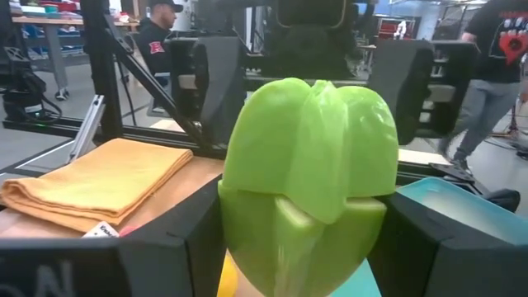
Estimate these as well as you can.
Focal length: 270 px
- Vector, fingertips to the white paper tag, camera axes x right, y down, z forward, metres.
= [-0.213, 0.089, 0.227]
